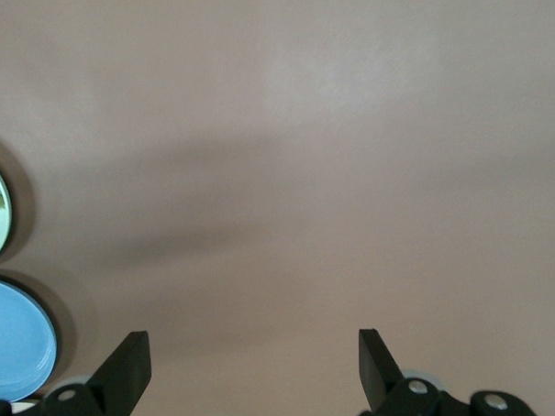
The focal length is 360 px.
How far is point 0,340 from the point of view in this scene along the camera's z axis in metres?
0.510

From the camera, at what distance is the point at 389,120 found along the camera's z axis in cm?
45.6

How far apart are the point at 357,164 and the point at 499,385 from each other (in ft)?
1.425

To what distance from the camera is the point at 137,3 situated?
0.416 m

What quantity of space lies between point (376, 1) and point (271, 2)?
126 millimetres

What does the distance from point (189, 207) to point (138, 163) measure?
87mm

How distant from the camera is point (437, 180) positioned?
1.564ft

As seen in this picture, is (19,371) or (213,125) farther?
(19,371)

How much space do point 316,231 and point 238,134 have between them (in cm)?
16.9

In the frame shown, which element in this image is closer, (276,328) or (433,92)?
(433,92)

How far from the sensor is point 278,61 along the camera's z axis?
43.5cm

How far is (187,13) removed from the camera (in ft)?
1.376

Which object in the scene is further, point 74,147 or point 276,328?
point 276,328

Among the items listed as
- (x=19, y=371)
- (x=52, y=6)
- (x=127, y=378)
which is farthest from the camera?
(x=19, y=371)

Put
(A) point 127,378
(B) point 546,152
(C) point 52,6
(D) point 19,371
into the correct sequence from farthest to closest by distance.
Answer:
(D) point 19,371 > (B) point 546,152 > (C) point 52,6 > (A) point 127,378

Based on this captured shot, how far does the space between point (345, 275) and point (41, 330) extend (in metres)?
0.440

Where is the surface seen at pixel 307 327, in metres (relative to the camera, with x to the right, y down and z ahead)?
(0.045, 0.179, 0.531)

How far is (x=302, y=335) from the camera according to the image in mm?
534

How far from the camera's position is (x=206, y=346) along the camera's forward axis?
536 mm

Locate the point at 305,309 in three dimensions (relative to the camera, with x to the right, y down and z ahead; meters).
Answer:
(0.041, 0.149, 0.523)

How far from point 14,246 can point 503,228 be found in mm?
685

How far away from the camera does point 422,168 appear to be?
472 mm

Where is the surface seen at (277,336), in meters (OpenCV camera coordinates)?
(0.000, 0.194, 0.534)
